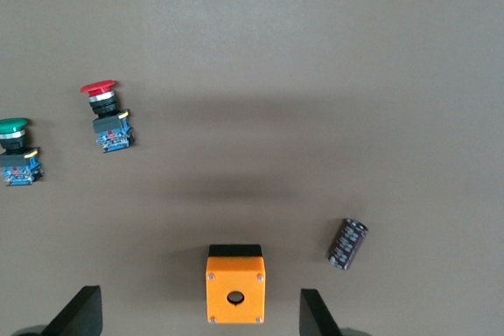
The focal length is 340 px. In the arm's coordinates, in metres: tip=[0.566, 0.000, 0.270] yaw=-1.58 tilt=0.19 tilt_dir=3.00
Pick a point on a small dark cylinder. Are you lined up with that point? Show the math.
Small dark cylinder: at (347, 244)
Where the gripper would land: (220, 157)
Error right in the image ≈ 0.163 m
Error up in the image ≈ -0.113 m
Image right, in the arm's axes = (cos(yaw), sin(yaw)) = (cos(-1.58), sin(-1.58)) = (-0.009, -1.000)
Image up, in the arm's axes = (-sin(yaw), cos(yaw)) = (1.000, -0.009)
Move = error right * image right + error up * image up = 0.163 * (-0.009, -1.000) + (-0.113) * (1.000, -0.009) = (-0.114, -0.162) m
Target = tip + move = (0.566, 0.000) + (-0.114, -0.162) = (0.452, -0.162) m
Length of the move = sqrt((-0.114)^2 + (-0.162)^2) = 0.198 m
Lined up (within 0.02 m)? 0.198 >= 0.02, so no
